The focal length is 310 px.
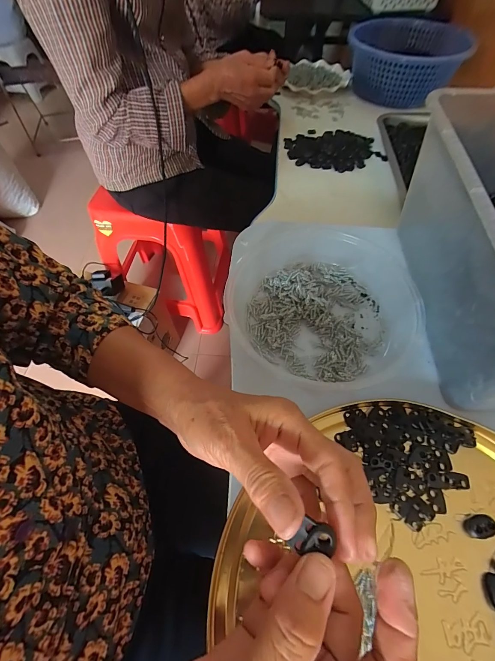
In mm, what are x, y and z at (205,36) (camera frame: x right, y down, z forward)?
(-146, -1018, 1059)

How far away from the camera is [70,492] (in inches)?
9.55

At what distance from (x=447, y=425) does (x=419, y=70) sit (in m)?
0.75

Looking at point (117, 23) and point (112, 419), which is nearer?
point (112, 419)

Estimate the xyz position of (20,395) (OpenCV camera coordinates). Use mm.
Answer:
(-143, 41, 193)

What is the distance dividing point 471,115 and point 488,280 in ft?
0.70

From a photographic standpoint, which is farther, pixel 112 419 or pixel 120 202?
pixel 120 202

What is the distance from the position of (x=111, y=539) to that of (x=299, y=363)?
22.8cm

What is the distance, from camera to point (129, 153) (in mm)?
673

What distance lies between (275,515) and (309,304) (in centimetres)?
21.9

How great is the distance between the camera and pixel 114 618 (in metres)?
0.26

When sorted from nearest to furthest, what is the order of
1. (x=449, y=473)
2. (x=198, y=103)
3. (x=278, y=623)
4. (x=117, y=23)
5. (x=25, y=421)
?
(x=278, y=623)
(x=25, y=421)
(x=449, y=473)
(x=117, y=23)
(x=198, y=103)

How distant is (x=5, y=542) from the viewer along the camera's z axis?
188 mm

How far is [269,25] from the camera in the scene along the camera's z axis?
170.9 centimetres

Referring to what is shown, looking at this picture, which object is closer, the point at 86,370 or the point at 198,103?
the point at 86,370

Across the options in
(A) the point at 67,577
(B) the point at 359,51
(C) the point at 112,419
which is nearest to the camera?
(A) the point at 67,577

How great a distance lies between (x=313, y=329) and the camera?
0.33 meters

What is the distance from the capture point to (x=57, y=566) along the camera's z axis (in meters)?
0.22

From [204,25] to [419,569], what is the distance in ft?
4.95

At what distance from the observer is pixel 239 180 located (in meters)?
0.76

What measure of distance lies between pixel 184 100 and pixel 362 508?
2.508ft

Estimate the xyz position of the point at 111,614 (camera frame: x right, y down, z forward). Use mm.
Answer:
(-113, 234, 252)

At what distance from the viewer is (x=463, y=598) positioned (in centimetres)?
22.0
